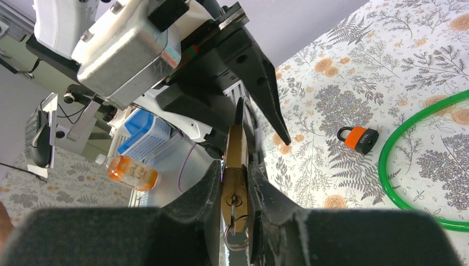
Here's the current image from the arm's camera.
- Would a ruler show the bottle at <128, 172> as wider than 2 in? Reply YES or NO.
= YES
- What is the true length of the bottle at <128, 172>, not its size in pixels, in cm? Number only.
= 20.3
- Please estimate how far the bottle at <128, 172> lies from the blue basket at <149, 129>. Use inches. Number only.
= 6.9
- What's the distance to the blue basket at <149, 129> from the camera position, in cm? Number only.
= 87.5
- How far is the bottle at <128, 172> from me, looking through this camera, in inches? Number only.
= 30.4
